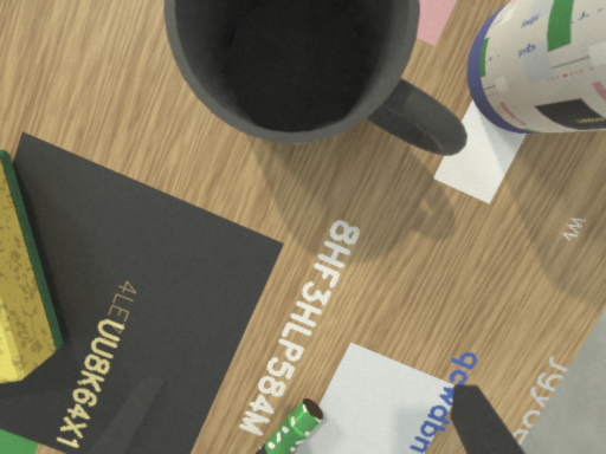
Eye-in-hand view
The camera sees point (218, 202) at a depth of 20.6 centimeters.
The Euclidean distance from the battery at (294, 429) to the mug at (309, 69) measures 18.1 centimeters.
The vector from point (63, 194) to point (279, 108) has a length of 11.6 centimeters.
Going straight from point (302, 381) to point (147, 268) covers 10.2 centimeters.
